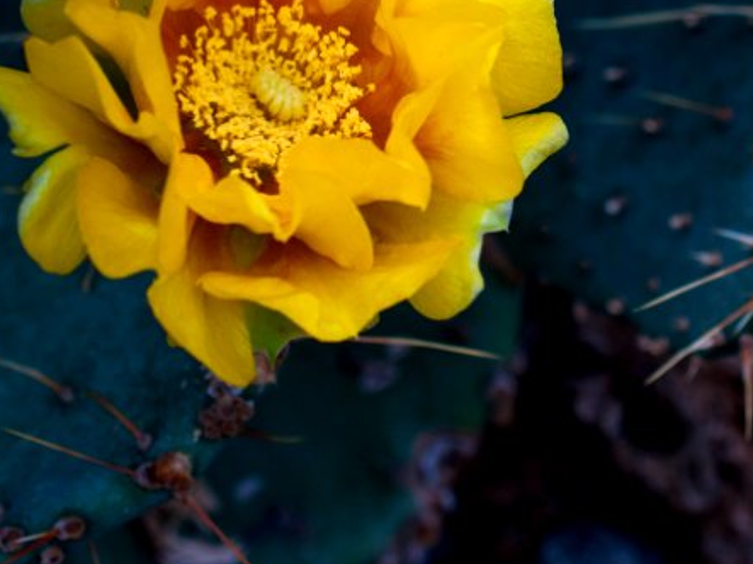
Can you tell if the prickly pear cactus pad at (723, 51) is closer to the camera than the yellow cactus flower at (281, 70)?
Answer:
no
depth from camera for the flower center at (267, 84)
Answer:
about 28.7 centimeters
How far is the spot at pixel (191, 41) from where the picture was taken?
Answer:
about 29.3 centimeters
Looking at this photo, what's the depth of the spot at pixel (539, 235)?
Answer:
about 37.9 centimeters
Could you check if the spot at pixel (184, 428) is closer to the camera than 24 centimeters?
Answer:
no
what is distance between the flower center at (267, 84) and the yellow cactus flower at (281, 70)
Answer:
about 0.5 centimeters
